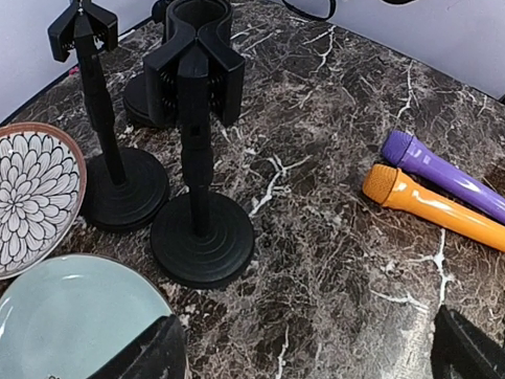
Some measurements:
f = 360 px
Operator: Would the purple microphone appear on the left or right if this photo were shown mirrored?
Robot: left
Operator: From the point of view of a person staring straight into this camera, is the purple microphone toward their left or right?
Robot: left
